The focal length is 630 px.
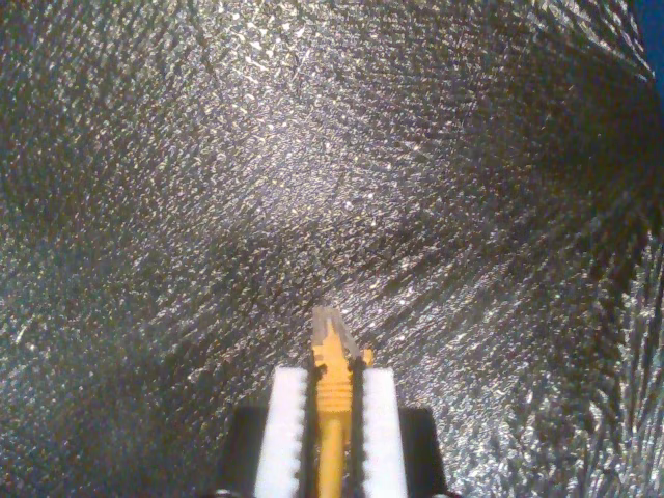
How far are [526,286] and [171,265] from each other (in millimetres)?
200

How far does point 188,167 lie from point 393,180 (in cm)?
11.7

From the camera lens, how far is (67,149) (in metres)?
0.358

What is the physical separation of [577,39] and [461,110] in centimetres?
8.3

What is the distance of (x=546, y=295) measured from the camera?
0.359 m

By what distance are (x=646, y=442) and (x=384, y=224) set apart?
18.9cm

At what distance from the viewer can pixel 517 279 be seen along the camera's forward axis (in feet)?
1.181

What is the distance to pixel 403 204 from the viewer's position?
363 millimetres

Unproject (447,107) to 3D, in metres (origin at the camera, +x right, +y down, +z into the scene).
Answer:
(0.063, -0.082, 0.371)

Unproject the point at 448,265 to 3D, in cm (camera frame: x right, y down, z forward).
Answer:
(6.2, 1.0, 35.9)

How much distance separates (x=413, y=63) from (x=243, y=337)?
0.612 feet

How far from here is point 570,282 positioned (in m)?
0.361

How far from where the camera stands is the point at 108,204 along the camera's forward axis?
0.356 meters

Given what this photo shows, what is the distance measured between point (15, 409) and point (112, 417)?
0.172ft

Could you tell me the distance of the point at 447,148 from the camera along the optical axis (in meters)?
0.368

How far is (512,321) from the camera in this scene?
1.172ft

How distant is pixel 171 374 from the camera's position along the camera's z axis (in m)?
0.348

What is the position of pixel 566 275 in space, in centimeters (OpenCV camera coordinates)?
(12.9, 1.6, 36.1)
